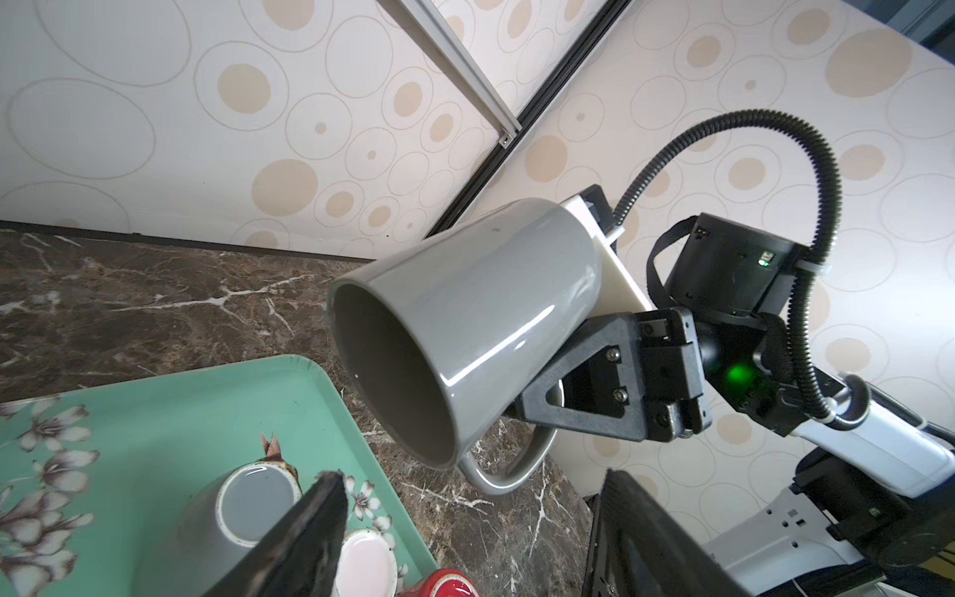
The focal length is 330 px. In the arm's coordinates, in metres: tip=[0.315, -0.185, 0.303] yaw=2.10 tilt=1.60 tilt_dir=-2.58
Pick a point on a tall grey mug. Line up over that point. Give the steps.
Tall grey mug: pixel (452, 318)
Spot straight below the gripper: below the picture
Error right in the picture ~ -0.028 m
Error up in the picture ~ 0.030 m
Picture right, in the arm's axes = (cos(yaw), sin(yaw)) = (cos(2.10), sin(2.10)) = (-0.505, 0.863)
Picture up, in the arm's axes = (-sin(yaw), cos(yaw)) = (-0.863, -0.505)
Move = error right * picture right + error up * picture up = -0.028 * (-0.505, 0.863) + 0.030 * (-0.863, -0.505) = (-0.012, -0.039) m
Target = tip + move = (0.315, -0.185) + (-0.012, -0.039) = (0.303, -0.224) m
Length of the move = sqrt((-0.012)**2 + (-0.039)**2) = 0.041 m
Already lined up (within 0.02 m)? 0.041 >= 0.02, so no
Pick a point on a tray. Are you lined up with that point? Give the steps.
Tray: pixel (131, 444)
Spot straight below the gripper: below the picture
Error right in the picture ~ -0.133 m
Error up in the picture ~ 0.139 m
Picture right, in the arm's axes = (cos(yaw), sin(yaw)) = (cos(2.10), sin(2.10)) = (-0.505, 0.863)
Picture up, in the arm's axes = (-sin(yaw), cos(yaw)) = (-0.863, -0.505)
Move = error right * picture right + error up * picture up = -0.133 * (-0.505, 0.863) + 0.139 * (-0.863, -0.505) = (-0.053, -0.185) m
Target = tip + move = (0.315, -0.185) + (-0.053, -0.185) = (0.262, -0.370) m
Length of the move = sqrt((-0.053)**2 + (-0.185)**2) = 0.192 m
Lined up (within 0.02 m)? 0.192 >= 0.02, so no
